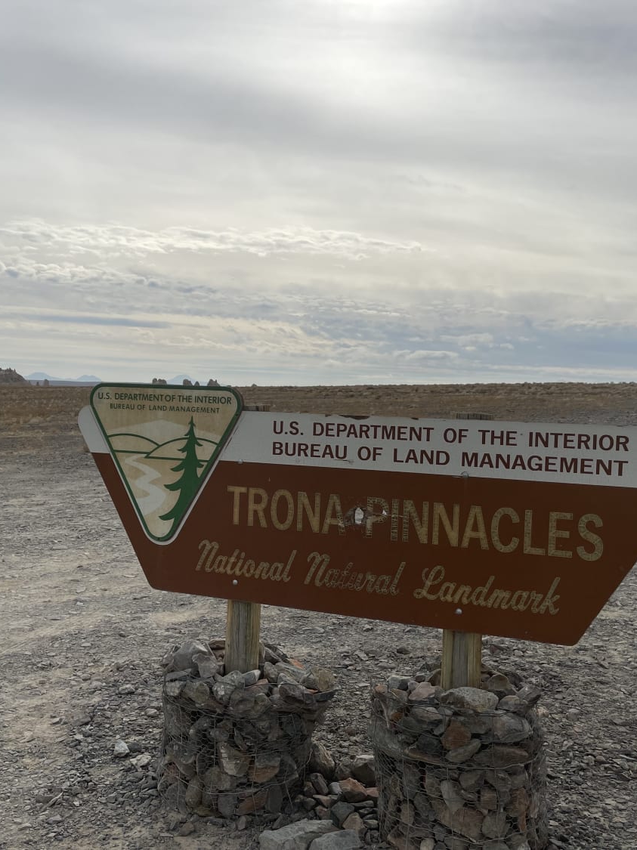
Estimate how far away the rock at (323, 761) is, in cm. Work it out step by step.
Edges: (313, 742), (330, 781)
True size ≈ 21.9 cm
Size in the image = √((330 - 313)² + (781 - 742)²) = 43 px
Focal length ≈ 770 px
Distance = focal length · true size / size in the image = 770 · 21.9 / 43 = 392.2 cm
